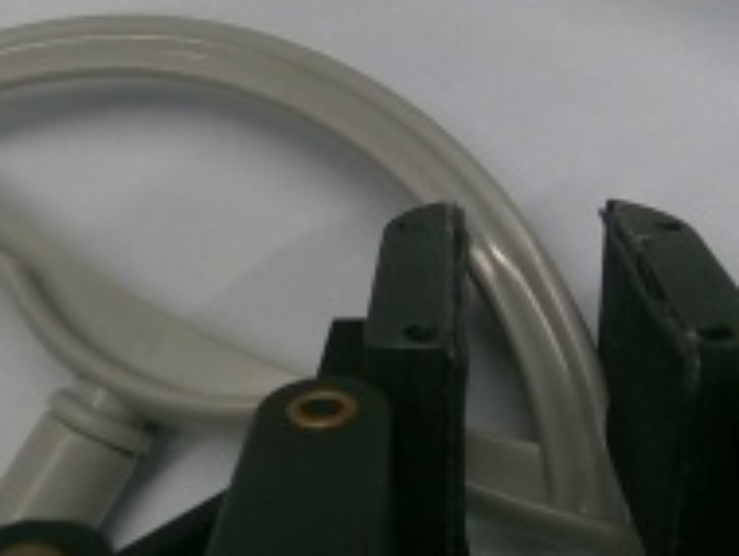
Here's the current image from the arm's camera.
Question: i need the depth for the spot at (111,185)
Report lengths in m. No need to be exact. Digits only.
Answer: 0.12

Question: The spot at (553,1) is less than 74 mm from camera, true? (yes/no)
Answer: no

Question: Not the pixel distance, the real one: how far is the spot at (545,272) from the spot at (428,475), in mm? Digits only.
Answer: 29

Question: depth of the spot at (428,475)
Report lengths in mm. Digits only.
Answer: 78

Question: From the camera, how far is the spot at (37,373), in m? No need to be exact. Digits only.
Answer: 0.11

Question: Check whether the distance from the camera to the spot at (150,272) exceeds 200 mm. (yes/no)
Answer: no

